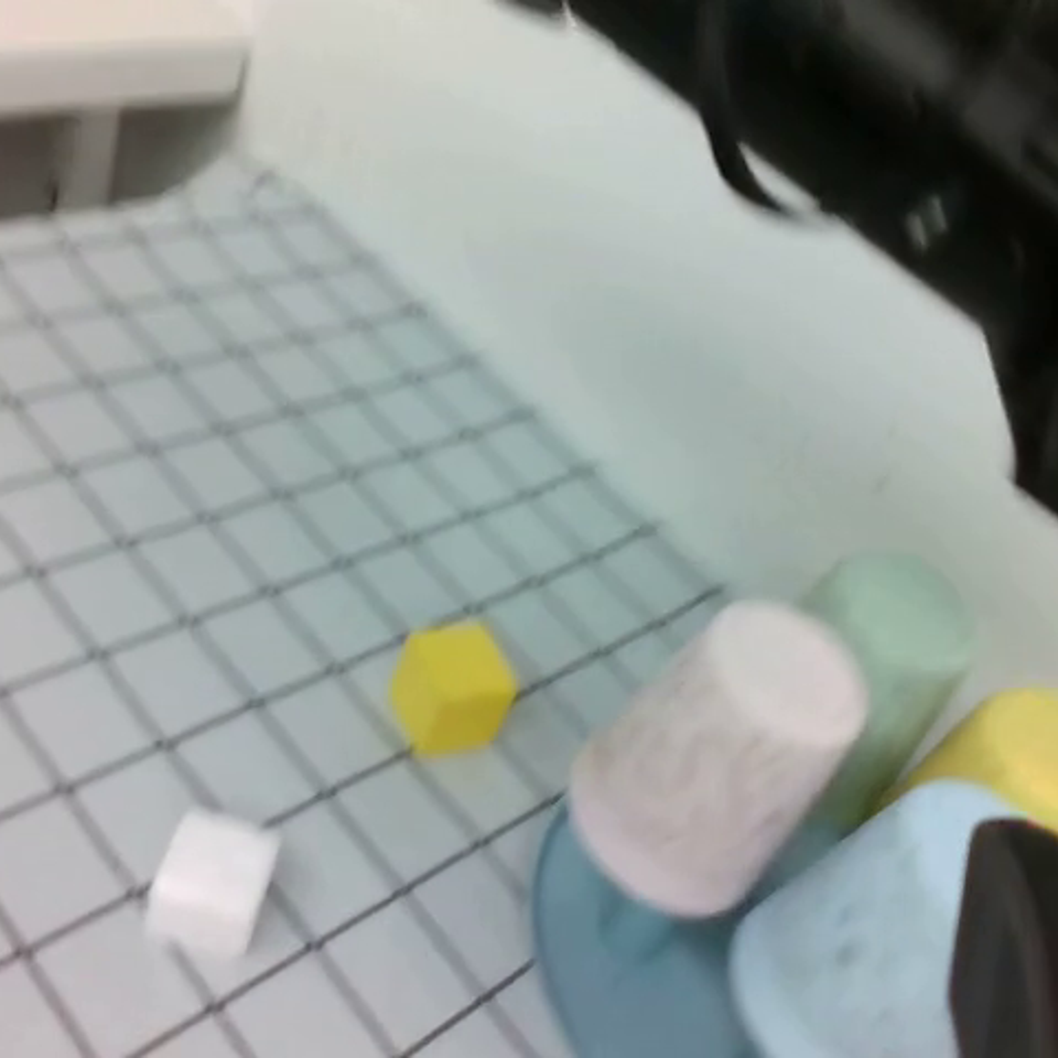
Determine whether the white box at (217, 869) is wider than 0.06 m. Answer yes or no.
no
